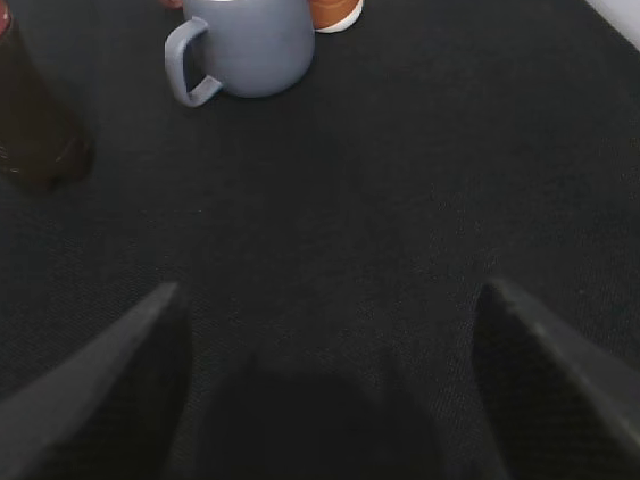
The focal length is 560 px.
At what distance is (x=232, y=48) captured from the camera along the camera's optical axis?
0.22 m

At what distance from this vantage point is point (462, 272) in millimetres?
194

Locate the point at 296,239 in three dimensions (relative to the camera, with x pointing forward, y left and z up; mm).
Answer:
(209, 9, 0)

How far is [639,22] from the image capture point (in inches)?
9.72

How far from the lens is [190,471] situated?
6.80 inches

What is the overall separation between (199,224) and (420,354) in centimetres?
9.7

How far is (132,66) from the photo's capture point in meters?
0.27

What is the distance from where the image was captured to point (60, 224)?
8.87 inches

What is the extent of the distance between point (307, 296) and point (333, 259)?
0.65 inches

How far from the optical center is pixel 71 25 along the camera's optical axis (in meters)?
0.29

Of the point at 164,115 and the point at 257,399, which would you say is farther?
the point at 164,115

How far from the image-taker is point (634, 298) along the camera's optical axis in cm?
18.2

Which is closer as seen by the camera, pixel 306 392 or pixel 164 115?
pixel 306 392

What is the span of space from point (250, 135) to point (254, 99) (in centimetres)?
2.1

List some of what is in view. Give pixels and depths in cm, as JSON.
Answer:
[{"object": "grey mug", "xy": [246, 26], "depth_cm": 21.6}]

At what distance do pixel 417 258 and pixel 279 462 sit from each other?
0.263 ft

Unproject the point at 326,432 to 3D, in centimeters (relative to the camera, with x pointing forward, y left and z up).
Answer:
(17.3, -0.2, -5.8)
